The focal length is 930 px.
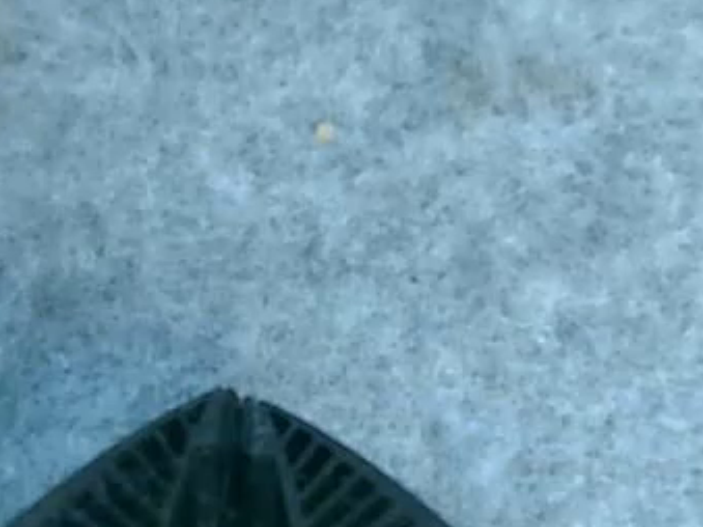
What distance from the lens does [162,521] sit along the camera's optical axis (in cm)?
9.8

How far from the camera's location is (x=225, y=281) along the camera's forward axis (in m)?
0.135

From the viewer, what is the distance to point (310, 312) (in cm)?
13.6

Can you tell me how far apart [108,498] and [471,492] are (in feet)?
0.185

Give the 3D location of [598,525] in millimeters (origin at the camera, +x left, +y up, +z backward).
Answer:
(-35, -38, -138)

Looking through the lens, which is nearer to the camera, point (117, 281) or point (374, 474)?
point (374, 474)

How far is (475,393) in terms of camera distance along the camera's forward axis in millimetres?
138

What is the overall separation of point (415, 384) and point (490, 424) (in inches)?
0.48

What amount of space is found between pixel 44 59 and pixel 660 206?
94 mm

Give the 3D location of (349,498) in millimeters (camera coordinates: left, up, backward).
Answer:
(0, -26, -105)

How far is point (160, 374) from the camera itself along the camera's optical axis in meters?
0.133

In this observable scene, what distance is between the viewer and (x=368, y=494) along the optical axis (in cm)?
10.6

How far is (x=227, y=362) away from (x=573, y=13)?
74mm

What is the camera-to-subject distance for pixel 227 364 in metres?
0.134

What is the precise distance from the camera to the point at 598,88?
0.143 m

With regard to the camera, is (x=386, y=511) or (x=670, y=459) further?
(x=670, y=459)

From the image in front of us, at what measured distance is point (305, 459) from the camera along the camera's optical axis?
0.110 metres

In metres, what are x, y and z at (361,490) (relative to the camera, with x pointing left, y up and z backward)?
(-0.001, -0.026, -0.107)

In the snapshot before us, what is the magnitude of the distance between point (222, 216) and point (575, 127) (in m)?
0.055
